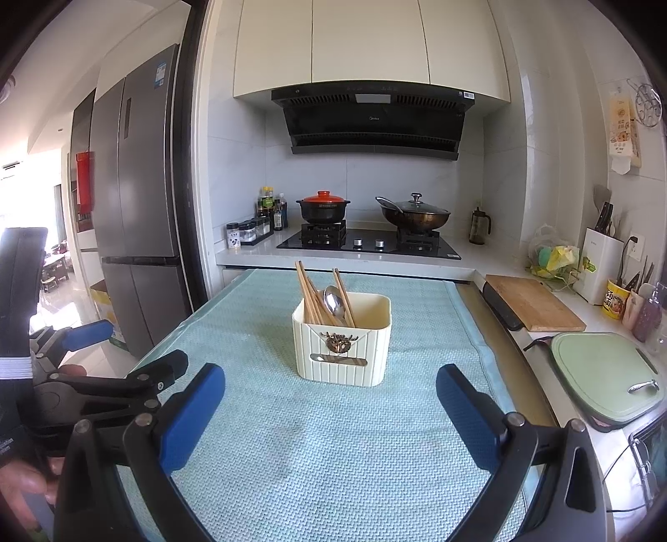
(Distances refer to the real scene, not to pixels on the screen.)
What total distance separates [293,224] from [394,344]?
1.132 meters

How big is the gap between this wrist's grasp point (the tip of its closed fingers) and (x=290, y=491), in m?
0.259

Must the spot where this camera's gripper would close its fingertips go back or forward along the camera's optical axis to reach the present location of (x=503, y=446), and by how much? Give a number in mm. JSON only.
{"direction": "back", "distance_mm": 70}

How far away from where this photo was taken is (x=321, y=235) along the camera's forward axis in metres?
1.147

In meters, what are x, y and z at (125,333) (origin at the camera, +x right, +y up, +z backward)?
(-1.456, -0.319, -1.379)

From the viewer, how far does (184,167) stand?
0.803 metres

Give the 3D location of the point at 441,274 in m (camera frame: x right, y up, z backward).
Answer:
(0.401, 0.050, -0.856)

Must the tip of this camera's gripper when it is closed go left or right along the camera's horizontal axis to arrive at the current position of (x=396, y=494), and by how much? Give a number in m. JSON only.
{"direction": "right", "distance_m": 0.085}

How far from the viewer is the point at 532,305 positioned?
51.2 centimetres

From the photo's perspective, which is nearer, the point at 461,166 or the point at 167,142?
the point at 167,142

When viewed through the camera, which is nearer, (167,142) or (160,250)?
(167,142)

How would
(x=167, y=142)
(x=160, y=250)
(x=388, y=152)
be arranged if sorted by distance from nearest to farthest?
(x=167, y=142)
(x=160, y=250)
(x=388, y=152)

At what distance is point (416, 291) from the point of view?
795 millimetres

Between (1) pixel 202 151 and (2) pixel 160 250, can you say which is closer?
(1) pixel 202 151

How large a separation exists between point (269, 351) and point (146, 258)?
3.211 ft

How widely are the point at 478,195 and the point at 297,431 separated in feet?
4.733

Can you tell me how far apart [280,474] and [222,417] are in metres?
0.146

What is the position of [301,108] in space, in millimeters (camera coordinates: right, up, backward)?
(-136, 877, -1021)

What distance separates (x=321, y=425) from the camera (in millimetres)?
359

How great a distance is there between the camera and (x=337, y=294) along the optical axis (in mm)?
498

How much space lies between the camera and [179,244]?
95.2cm

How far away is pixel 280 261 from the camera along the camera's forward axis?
3.153 feet

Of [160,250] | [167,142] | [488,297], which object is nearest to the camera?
[488,297]

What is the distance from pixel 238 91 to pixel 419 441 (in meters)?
1.398

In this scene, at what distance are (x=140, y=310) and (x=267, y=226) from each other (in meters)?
0.916

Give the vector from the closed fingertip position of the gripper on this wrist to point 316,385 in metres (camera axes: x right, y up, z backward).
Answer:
(-0.024, -0.139, -0.310)

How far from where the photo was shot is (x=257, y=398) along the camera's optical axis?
40.5 centimetres
